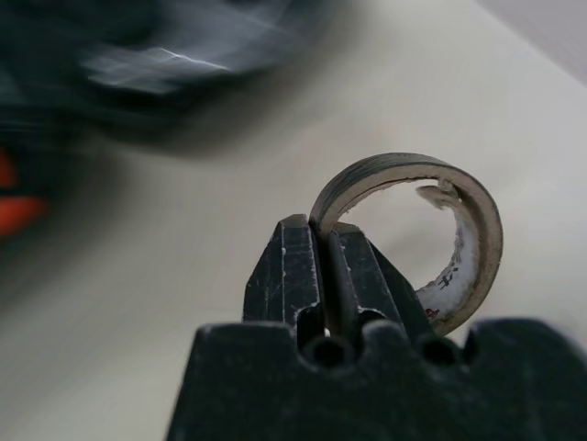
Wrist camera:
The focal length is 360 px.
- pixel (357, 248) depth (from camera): 8 cm.
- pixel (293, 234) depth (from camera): 8 cm.
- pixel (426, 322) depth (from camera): 6 cm.
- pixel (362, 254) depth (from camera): 8 cm.
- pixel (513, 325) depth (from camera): 6 cm.
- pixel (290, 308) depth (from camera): 6 cm.
